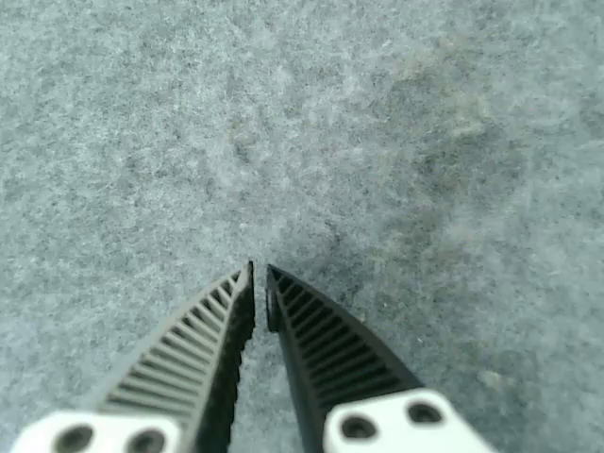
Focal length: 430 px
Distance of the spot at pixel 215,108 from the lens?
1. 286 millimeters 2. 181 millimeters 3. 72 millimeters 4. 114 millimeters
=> 2
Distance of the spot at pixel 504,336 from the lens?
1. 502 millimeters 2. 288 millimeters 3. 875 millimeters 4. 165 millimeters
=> 4
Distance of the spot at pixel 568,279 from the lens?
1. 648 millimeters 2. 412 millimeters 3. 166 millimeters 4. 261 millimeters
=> 3
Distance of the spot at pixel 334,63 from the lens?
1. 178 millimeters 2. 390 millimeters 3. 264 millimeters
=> 1
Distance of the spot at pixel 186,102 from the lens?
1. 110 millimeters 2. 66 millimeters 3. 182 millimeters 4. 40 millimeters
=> 3
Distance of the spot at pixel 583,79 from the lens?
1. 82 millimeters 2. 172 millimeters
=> 2
